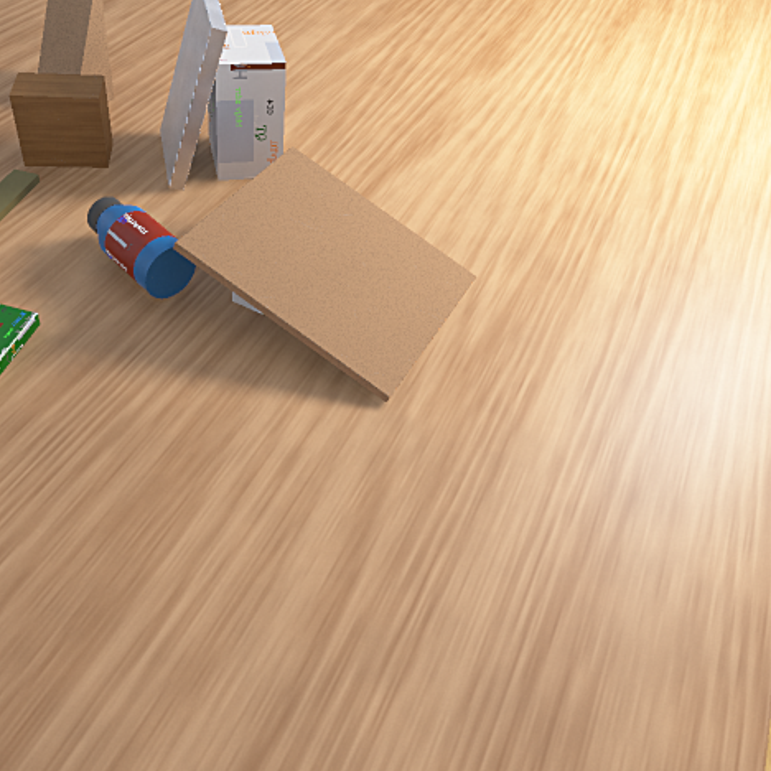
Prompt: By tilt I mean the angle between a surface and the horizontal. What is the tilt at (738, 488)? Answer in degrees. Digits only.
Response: 0

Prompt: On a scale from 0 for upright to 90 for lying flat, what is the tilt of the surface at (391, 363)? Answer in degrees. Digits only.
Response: 72

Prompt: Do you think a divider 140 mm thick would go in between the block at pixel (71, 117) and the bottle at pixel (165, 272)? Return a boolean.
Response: False

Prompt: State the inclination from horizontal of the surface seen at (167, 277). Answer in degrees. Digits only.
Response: 90

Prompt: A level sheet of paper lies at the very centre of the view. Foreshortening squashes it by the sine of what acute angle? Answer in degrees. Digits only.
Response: 46

